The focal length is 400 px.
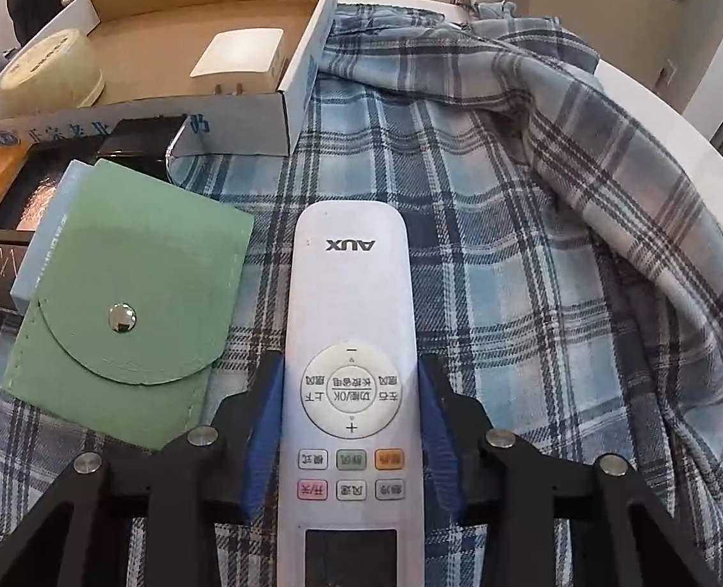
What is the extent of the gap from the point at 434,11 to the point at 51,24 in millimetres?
330

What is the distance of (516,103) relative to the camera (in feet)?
0.549

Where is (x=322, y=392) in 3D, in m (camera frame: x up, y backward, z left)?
(-0.028, -0.110, 0.011)

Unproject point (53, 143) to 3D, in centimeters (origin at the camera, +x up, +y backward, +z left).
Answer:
(8.0, -15.8, 17.2)

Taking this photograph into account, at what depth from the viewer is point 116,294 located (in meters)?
0.112

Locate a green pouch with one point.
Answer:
(137, 301)

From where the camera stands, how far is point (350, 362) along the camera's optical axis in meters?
0.114

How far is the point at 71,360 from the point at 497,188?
0.592 ft

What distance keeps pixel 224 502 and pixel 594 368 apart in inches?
5.21

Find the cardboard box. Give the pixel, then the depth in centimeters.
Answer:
(307, 52), 15.8 centimeters

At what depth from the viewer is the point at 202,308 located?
0.416ft

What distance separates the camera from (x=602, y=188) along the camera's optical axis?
0.140 m

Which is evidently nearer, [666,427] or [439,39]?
[666,427]

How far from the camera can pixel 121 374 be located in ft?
0.351

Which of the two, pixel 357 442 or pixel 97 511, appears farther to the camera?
pixel 357 442

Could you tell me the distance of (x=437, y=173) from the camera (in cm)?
17.1

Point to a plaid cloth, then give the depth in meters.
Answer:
(541, 250), 0.149 meters

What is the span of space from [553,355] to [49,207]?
0.648 feet

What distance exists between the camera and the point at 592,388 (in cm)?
12.7

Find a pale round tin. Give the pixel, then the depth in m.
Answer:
(50, 68), 0.150 m

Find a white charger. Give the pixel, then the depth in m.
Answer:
[240, 55], 0.179 m

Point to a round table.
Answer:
(701, 167)
